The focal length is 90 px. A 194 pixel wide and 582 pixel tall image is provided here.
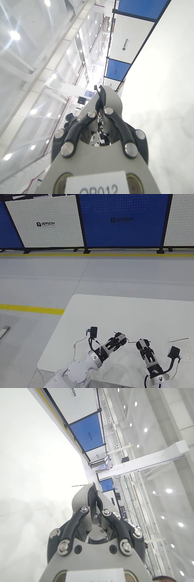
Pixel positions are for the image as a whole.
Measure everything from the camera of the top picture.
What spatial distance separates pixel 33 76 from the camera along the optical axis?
605.2 centimetres

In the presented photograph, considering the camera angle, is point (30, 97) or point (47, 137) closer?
point (30, 97)

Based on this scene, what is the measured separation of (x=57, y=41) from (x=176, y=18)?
28.179ft

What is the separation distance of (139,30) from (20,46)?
643.5cm

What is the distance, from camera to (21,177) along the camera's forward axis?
6745 mm

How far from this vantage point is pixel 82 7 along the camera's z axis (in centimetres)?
700.1

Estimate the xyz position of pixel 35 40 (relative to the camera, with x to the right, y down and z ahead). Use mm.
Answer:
(-4030, -3712, 5470)

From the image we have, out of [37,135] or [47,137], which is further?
[47,137]

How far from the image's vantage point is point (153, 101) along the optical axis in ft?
0.69

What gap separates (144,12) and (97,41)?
877.6cm

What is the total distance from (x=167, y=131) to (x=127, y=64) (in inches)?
125.31

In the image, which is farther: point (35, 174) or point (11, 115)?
point (35, 174)

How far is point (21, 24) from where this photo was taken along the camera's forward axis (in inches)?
182.33

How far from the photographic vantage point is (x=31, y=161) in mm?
7717

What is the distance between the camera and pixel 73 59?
794.1 cm

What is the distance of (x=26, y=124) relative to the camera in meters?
6.16

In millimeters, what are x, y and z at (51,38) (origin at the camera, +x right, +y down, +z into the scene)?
(-3438, -4498, 6295)
